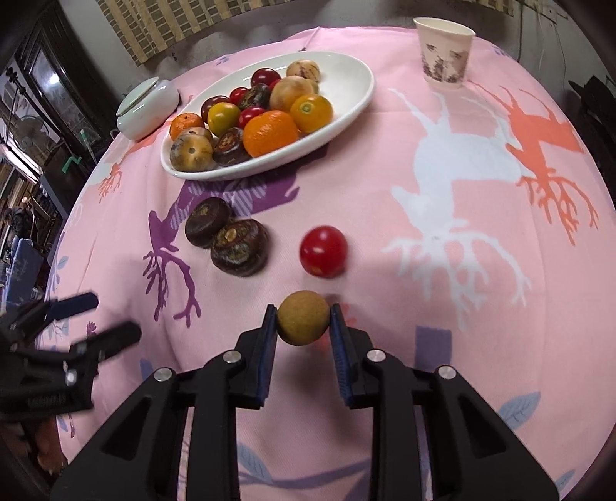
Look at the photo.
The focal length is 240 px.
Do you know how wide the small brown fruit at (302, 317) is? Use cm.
Around 2.6 cm, I'd say.

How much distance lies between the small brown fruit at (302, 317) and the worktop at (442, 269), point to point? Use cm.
Roughly 9.2 cm.

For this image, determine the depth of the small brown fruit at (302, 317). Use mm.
Depth: 107 mm.

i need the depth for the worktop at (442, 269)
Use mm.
131 mm from the camera.

